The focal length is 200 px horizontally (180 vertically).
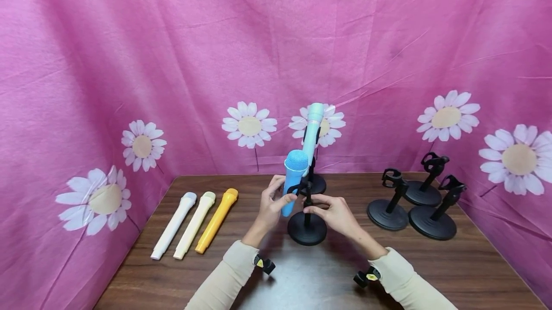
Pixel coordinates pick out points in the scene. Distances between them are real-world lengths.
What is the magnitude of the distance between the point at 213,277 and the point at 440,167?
67.1cm

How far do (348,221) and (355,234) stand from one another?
3.1cm

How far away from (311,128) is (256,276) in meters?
0.453

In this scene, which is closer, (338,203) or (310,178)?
(338,203)

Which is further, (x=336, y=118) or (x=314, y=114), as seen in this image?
(x=336, y=118)

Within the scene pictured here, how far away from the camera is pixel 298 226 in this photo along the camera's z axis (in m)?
0.587

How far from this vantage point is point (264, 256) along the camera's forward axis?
1.781 ft

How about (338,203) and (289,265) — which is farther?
(289,265)

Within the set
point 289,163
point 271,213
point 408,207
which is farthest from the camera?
point 408,207

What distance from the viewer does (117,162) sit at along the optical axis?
502 millimetres

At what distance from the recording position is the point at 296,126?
2.240ft

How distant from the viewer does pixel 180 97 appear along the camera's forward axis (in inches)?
23.51

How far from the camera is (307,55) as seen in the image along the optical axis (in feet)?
1.706

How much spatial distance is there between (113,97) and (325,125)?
0.611 metres

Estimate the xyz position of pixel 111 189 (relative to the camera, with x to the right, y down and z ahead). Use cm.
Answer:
(-38.1, 9.2, 47.4)

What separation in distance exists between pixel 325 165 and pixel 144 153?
63.1 cm

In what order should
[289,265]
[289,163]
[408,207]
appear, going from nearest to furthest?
[289,163] < [289,265] < [408,207]

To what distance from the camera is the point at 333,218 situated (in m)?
0.448

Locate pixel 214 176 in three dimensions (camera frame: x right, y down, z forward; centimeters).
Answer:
(-23.7, 10.0, 82.7)

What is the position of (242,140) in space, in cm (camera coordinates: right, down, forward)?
(-10.2, -5.8, 70.6)

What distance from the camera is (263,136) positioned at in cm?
70.1

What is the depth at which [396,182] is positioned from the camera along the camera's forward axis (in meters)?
0.496

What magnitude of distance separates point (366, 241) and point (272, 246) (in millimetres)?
258
